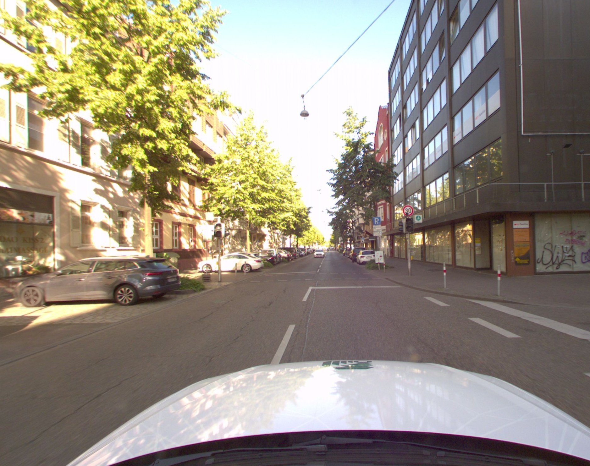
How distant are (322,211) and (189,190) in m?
24.4

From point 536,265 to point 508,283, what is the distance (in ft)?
8.42

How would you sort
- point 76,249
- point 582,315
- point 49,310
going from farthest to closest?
1. point 76,249
2. point 49,310
3. point 582,315

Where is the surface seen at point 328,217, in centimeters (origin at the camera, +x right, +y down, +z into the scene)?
(556, -237, 4729)

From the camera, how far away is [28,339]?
6.47 m

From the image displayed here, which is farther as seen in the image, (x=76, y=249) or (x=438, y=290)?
(x=76, y=249)

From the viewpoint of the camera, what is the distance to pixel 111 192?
18.9m

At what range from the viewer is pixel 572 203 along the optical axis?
1084 cm

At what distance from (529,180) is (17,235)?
2164 cm

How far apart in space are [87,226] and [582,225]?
936 inches

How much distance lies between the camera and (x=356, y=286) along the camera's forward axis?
40.6 feet

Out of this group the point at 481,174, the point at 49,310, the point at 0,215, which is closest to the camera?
the point at 49,310

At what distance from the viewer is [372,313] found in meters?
6.94

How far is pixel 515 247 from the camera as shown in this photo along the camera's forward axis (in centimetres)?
1179

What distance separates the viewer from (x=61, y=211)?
15682 millimetres

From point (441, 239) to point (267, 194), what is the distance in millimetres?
14624

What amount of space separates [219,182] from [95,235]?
10.0m

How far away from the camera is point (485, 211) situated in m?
11.6

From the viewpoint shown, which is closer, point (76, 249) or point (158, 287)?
point (158, 287)

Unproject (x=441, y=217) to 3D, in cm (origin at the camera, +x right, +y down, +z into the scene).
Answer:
(851, -90, 1651)

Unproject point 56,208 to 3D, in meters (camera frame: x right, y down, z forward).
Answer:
(-10.27, -1.03, 15.44)

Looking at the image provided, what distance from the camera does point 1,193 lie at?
13332mm

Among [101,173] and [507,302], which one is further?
[101,173]
